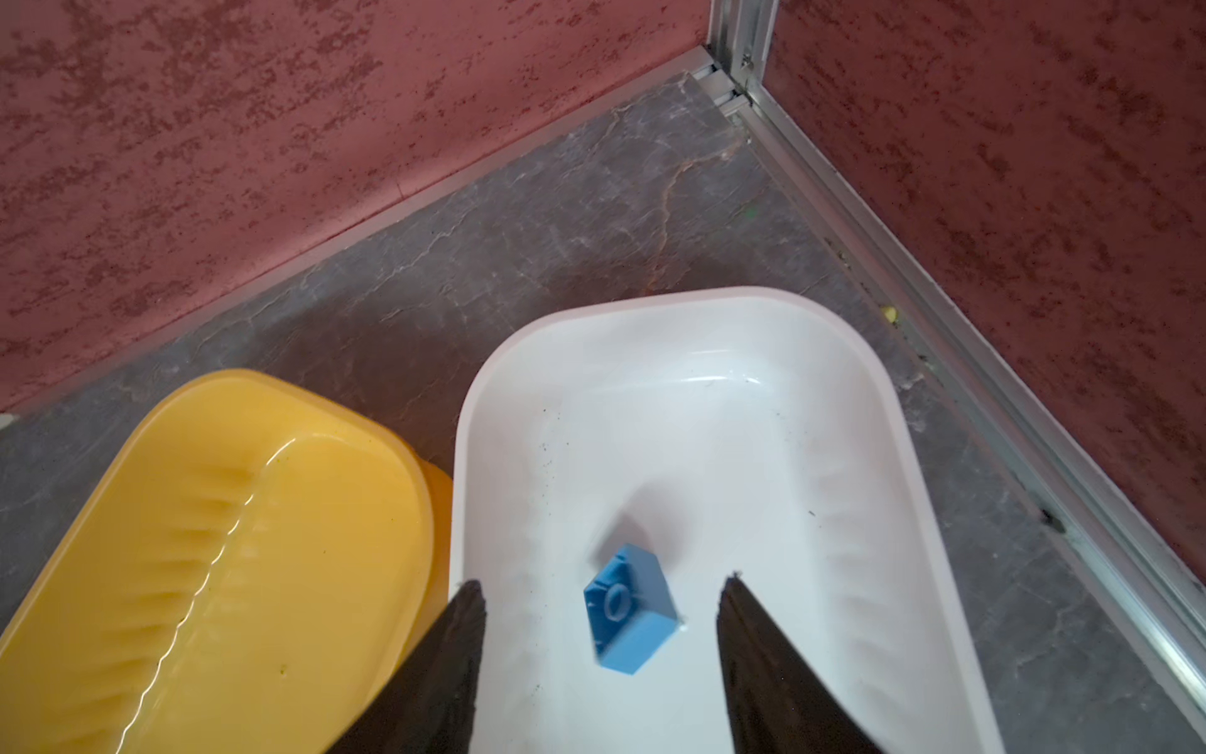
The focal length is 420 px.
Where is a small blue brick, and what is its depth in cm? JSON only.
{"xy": [630, 608], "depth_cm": 16.8}
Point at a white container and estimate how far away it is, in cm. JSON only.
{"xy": [688, 425], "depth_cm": 21.6}
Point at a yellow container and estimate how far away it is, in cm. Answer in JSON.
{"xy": [211, 624], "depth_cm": 22.3}
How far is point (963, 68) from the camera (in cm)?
20.8
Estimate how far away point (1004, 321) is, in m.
0.245
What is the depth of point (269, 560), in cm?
22.9
